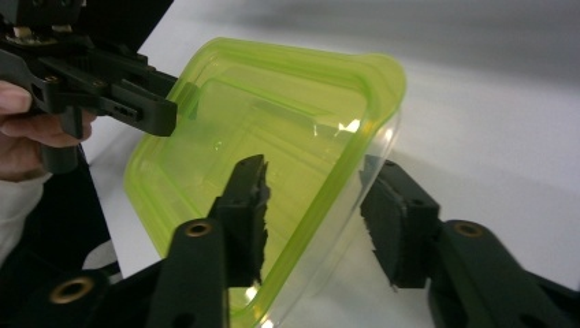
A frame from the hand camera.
Operator: Is the gap between the camera and point [509, 202] smaller than 20 cm?
Robot: yes
Operator: Is the gap between the camera and point [505, 81] smaller than 8.7 cm?
Robot: no
Operator: Is the gap between the camera and the box @ [274, 137] smaller than 34 cm?
Robot: yes
Operator: Is the gap between the camera and point [183, 249] smaller than 4 cm?
Robot: no
Operator: Is the gap between the camera and point [494, 79] smaller than 5.3 cm?
Robot: no
Operator: Is the gap between the camera and point [370, 181] smaller than 13 cm?
Robot: yes
Operator: What depth would a depth sensor at the camera report for point [318, 181]? (in centimetres) Just the number.
Robot: 14.8
